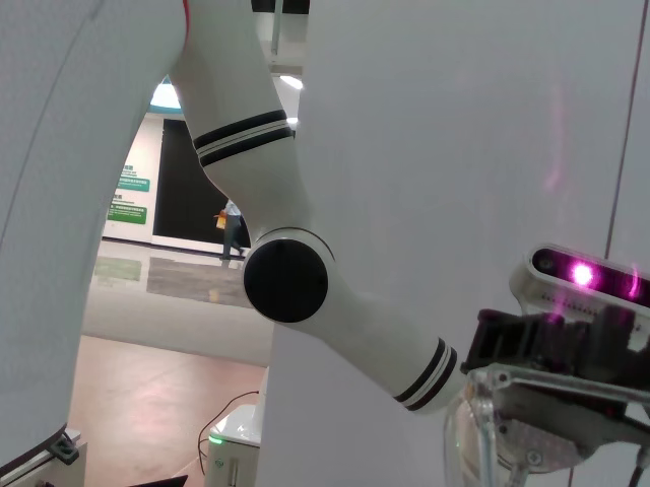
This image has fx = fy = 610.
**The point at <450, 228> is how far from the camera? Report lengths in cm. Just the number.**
71.9

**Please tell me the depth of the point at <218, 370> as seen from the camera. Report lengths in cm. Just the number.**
290.3

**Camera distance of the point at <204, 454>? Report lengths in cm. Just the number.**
211.6

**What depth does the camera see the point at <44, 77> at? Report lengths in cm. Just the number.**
24.8

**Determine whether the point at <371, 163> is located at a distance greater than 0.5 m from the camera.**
Yes.

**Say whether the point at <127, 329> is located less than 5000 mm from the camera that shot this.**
Yes.

